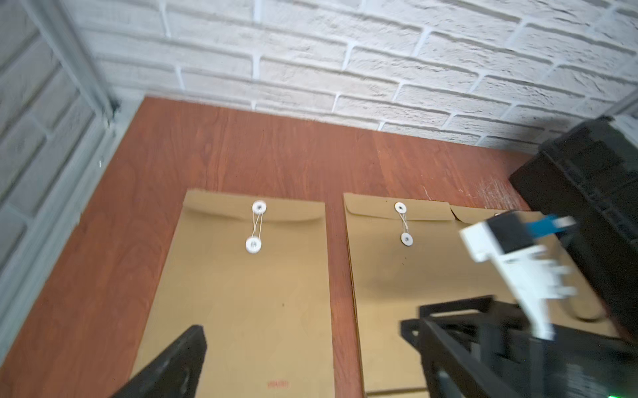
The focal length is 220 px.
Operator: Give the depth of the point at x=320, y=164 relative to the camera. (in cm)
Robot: 47.3
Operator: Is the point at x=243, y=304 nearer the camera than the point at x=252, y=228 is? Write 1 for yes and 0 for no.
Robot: 1
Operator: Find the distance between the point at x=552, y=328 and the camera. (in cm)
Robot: 17.8
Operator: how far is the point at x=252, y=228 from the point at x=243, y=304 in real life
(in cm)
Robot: 10.9
